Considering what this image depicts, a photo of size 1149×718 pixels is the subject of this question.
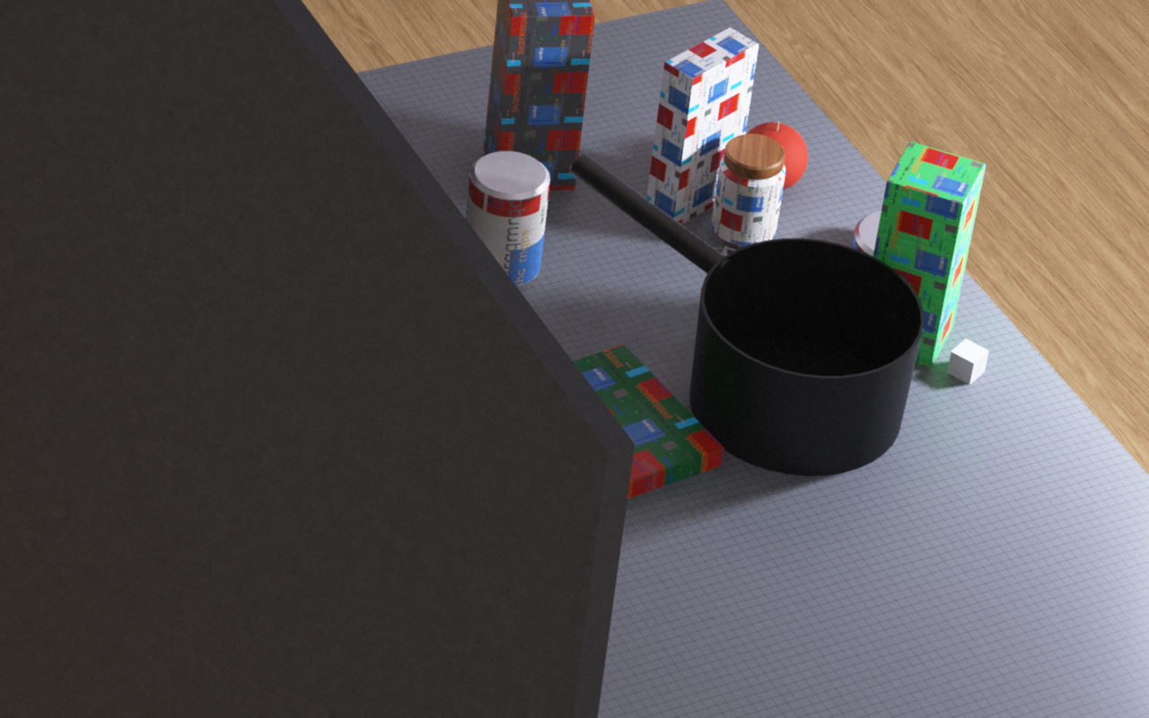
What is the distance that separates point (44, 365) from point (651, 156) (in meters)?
0.624

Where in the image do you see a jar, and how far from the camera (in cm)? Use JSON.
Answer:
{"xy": [749, 189], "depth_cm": 350.9}

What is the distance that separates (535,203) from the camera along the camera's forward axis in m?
3.419

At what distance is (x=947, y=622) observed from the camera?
317.4 centimetres

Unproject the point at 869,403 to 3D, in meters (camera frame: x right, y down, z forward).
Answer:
(0.258, 0.039, 3.269)

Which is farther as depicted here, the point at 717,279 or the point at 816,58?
the point at 816,58

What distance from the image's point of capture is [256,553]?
3.138 meters

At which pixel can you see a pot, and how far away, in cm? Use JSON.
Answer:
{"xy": [794, 330], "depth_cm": 344.6}

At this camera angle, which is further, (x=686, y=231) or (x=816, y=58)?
(x=816, y=58)

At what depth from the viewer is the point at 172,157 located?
310.6 centimetres

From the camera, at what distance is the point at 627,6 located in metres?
5.331

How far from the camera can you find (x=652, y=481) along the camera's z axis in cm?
326.4

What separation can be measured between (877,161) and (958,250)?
5.660ft

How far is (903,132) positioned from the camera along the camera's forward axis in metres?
5.152

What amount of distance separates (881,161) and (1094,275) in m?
0.351

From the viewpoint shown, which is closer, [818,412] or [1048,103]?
[818,412]

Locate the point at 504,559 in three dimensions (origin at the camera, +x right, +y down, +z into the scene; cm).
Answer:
(-4.9, 14.2, 264.3)

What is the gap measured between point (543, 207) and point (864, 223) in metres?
0.325

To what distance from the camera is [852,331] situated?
11.243 ft
